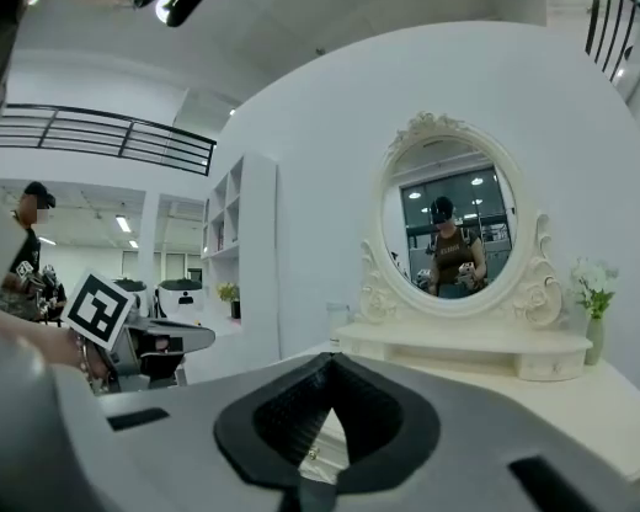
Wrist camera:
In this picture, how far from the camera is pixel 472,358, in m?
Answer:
It's 0.394 meters away.
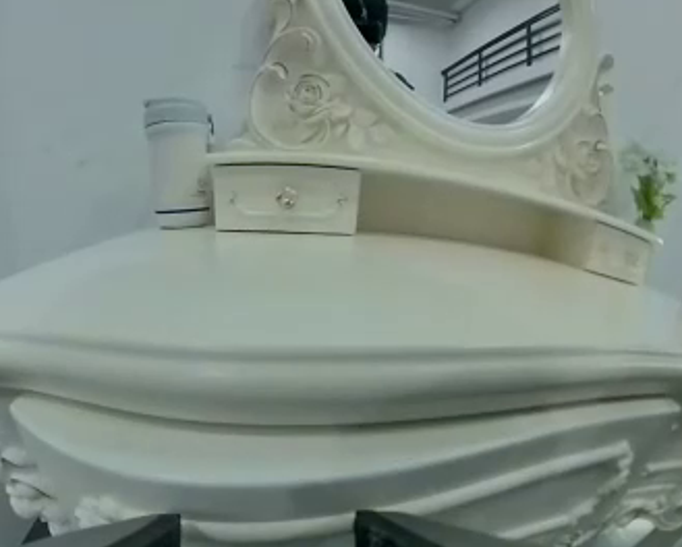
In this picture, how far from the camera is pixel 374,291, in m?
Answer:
It's 0.146 meters away.
